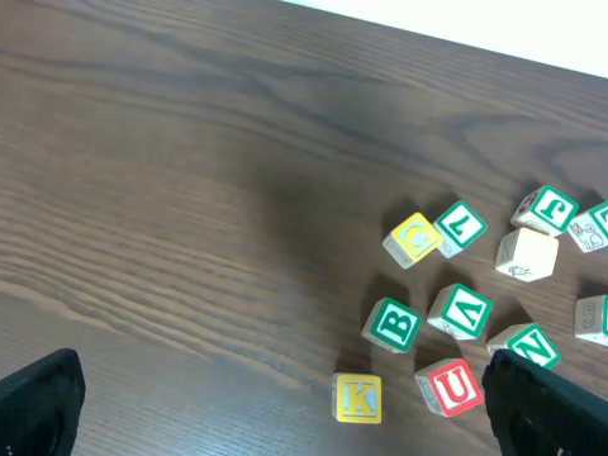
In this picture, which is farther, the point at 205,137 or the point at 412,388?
the point at 205,137

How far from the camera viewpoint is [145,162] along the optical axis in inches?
14.01

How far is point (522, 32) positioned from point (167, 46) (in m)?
0.335

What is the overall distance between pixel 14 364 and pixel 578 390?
359 mm

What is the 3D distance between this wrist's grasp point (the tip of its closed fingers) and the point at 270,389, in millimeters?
230

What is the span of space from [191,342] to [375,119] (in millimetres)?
252

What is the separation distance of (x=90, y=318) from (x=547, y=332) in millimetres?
361

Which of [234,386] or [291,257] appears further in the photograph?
[291,257]

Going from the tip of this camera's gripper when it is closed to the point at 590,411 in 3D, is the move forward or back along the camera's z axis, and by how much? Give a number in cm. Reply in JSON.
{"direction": "back", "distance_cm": 2.8}

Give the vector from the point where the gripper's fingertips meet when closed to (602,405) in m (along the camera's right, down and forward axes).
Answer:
(0.055, -0.005, -0.026)

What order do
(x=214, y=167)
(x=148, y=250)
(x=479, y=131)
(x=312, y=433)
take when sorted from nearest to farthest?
(x=312, y=433) → (x=148, y=250) → (x=214, y=167) → (x=479, y=131)

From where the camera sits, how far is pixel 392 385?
31.4 cm

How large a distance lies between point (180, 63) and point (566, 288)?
0.395 m

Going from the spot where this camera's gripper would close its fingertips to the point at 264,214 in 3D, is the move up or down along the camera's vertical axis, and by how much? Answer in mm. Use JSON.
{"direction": "up", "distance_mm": 45}

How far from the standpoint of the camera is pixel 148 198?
13.63 inches

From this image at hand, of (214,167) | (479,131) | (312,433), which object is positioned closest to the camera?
(312,433)

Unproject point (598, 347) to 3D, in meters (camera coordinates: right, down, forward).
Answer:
(0.231, 0.094, 0.333)

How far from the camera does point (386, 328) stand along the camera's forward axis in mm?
296

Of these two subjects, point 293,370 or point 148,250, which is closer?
point 293,370

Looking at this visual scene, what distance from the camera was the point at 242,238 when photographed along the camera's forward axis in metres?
0.340

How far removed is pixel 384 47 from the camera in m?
0.408

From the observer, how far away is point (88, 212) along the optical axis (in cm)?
33.9

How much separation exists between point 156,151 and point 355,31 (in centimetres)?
22.9

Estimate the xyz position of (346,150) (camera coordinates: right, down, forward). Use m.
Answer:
(0.037, -0.070, 0.371)

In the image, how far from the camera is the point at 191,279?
0.327 metres

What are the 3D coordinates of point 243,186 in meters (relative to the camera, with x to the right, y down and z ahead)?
(-0.053, -0.036, 0.354)

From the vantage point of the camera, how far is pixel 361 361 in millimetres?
317
